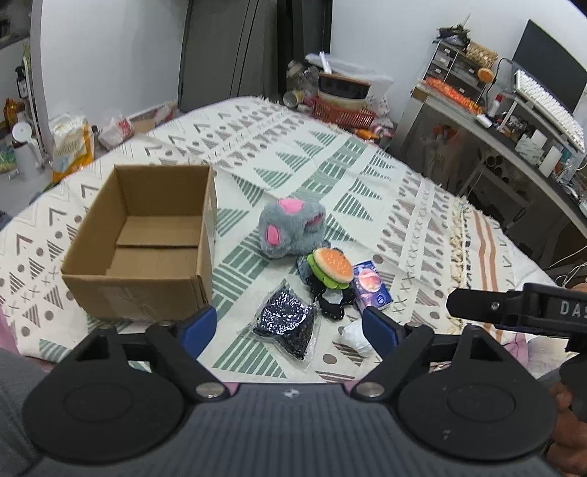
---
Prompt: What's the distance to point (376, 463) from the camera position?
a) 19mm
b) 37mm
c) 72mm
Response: b

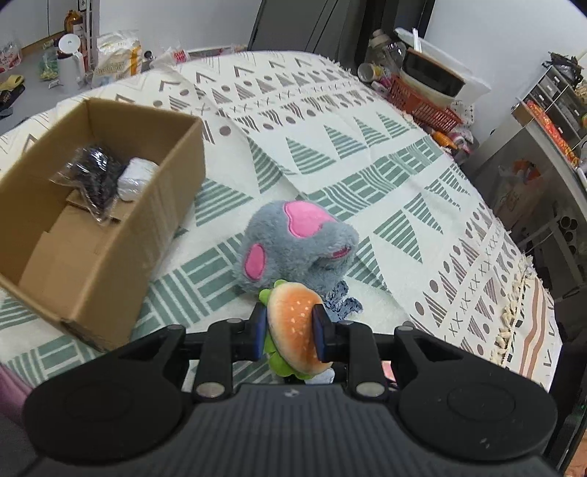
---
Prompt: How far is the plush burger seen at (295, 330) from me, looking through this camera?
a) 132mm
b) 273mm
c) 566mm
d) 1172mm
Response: a

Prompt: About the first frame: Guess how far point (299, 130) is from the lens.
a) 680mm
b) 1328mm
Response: a

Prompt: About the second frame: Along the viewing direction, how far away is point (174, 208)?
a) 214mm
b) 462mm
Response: a

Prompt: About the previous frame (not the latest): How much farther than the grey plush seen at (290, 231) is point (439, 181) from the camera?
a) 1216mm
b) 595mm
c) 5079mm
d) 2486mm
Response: b

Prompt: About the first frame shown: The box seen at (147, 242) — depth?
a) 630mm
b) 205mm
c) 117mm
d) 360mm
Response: d

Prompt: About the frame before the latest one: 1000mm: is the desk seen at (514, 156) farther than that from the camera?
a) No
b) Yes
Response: a

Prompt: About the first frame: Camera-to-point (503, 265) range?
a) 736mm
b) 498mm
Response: b

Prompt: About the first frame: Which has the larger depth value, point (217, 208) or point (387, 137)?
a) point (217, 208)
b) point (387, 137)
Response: b

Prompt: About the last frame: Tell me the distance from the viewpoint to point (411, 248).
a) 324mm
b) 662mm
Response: a

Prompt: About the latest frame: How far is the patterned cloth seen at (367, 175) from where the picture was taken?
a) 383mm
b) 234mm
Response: a

